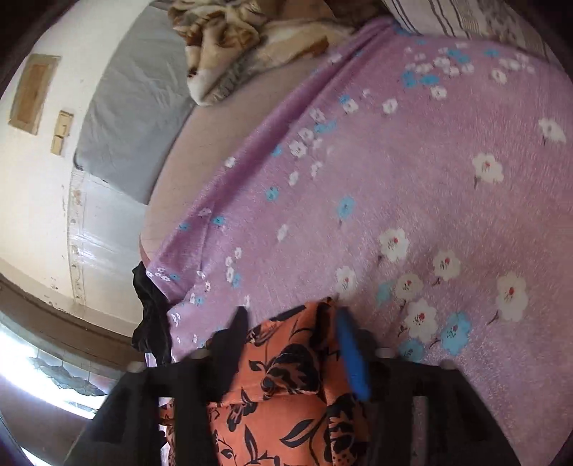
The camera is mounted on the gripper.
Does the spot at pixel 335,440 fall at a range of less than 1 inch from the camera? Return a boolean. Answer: False
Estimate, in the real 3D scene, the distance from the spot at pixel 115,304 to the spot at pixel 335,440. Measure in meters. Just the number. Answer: 1.36
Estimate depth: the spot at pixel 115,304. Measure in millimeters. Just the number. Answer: 951
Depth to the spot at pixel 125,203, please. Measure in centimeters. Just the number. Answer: 156
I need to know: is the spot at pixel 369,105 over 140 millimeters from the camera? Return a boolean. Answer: True
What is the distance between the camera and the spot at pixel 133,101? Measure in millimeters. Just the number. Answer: 347
